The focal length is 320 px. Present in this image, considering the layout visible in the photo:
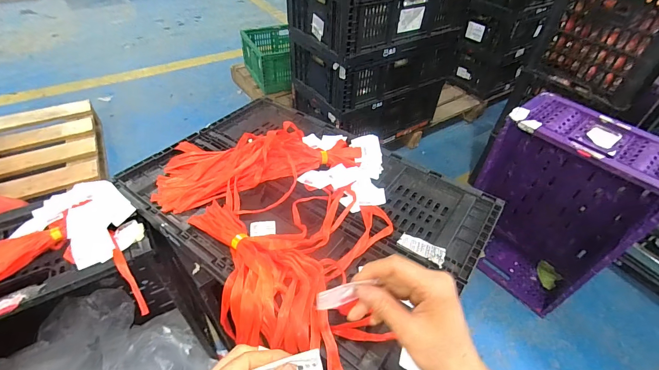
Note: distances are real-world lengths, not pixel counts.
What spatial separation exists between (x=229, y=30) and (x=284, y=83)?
1.217 metres

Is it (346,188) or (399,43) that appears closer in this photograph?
(346,188)

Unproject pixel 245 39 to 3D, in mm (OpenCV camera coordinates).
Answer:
(-461, -804, 1780)

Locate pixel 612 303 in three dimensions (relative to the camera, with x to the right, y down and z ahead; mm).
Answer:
(956, 402, 1089)

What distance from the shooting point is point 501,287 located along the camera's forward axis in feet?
3.707

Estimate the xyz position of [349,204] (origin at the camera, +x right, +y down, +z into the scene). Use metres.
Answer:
(0.034, 0.034, 0.546)

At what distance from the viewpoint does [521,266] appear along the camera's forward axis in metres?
1.180

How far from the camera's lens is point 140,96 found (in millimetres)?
1940

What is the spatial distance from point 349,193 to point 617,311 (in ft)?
3.708

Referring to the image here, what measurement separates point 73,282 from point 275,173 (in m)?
0.354

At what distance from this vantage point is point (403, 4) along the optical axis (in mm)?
1058

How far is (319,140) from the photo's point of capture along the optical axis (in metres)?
0.690

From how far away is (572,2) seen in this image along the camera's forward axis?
0.925 m

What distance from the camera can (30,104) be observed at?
1837mm

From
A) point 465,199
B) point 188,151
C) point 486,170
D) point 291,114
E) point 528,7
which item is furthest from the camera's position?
point 528,7

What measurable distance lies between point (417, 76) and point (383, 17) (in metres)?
0.351

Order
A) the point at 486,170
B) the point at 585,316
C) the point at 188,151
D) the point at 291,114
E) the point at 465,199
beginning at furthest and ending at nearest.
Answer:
the point at 585,316, the point at 486,170, the point at 291,114, the point at 188,151, the point at 465,199

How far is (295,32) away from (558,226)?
46.64 inches

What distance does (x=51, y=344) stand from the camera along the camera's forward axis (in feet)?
2.286

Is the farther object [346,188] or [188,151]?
[188,151]

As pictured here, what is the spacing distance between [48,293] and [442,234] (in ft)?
2.004

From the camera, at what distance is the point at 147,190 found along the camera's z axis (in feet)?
1.911

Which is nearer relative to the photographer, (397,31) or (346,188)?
(346,188)
